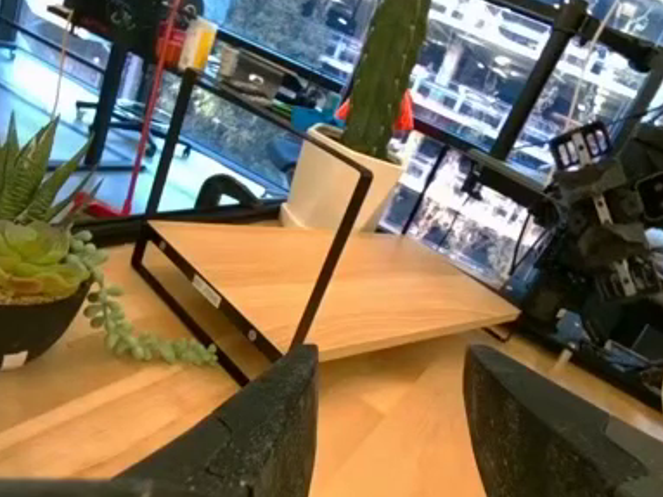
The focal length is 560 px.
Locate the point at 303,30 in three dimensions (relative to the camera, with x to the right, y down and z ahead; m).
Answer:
(-0.163, -1.299, 3.382)

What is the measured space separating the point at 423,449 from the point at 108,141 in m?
3.00

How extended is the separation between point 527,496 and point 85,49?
3910 millimetres

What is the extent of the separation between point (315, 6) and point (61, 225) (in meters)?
3.32

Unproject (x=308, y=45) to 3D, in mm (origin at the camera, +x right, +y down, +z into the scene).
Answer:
(-133, -1210, 3392)

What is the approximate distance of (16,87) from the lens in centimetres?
313.1

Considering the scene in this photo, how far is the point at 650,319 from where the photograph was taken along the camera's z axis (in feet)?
3.39

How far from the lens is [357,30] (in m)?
3.27

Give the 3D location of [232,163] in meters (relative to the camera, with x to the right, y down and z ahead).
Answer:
(-0.602, -0.517, 3.462)

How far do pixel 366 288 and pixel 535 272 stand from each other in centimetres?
31.3

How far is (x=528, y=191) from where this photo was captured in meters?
1.25

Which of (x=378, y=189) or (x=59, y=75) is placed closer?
(x=378, y=189)

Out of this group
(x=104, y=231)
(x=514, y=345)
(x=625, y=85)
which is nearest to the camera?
(x=104, y=231)

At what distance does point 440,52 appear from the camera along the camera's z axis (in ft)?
10.43

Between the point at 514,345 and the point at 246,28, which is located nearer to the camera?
the point at 514,345

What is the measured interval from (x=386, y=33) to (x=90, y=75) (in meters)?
3.33

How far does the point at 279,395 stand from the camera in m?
0.08

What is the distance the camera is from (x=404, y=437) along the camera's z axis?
424 millimetres

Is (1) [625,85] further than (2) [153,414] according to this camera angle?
Yes

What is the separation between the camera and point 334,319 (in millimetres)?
443

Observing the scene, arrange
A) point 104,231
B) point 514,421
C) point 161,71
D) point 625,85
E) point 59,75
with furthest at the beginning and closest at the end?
point 59,75 > point 625,85 > point 161,71 > point 104,231 > point 514,421

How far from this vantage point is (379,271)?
1.951 ft

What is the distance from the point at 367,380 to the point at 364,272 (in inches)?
5.10
